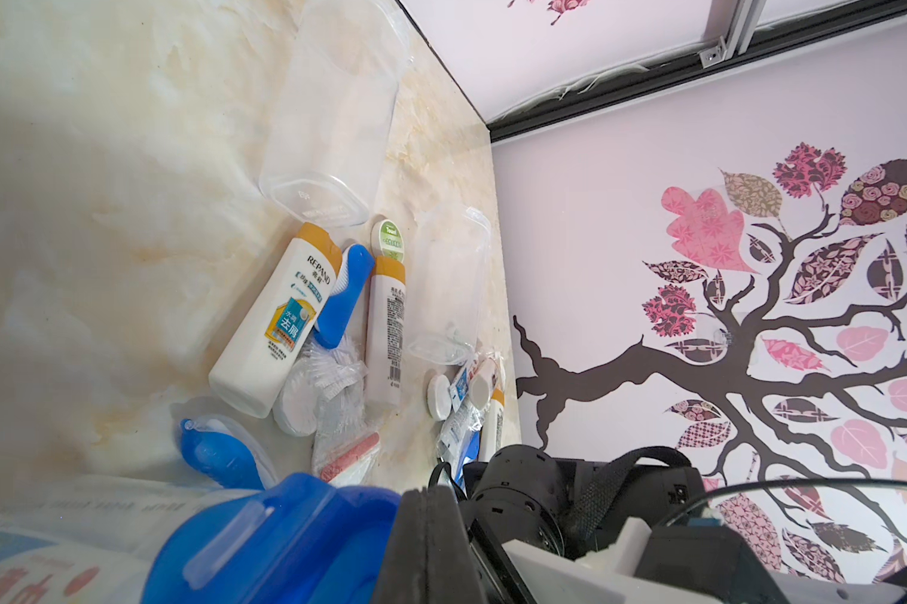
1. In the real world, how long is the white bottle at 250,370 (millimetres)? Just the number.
117
